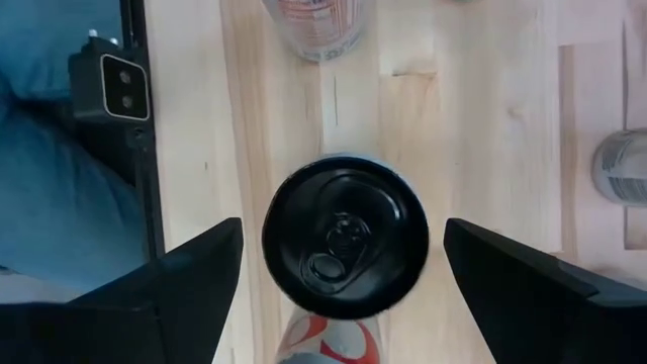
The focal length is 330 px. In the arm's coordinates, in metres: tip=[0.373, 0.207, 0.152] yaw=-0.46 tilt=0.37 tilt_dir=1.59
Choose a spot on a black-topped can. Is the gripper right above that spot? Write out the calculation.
Black-topped can: at (346, 234)
Going straight down, the gripper lands at: (353, 234)
Gap right in the image: about -0.002 m
Gap up in the image: about 0.000 m
Image right, in the arm's axes = (cos(yaw), sin(yaw)) = (cos(-0.46), sin(-0.46)) = (0.896, -0.444)
Image up, in the arm's axes = (-sin(yaw), cos(yaw)) = (0.444, 0.896)
Move = gap right * image right + gap up * image up = -0.002 * (0.896, -0.444) + 0.000 * (0.444, 0.896) = (-0.002, 0.001) m
Target = tip + move = (0.373, 0.207) + (-0.002, 0.001) = (0.371, 0.208) m
Length of the move = sqrt((-0.002)^2 + 0.001^2) = 0.002 m
Lined up (within 0.02 m)? 0.002 < 0.02, so yes
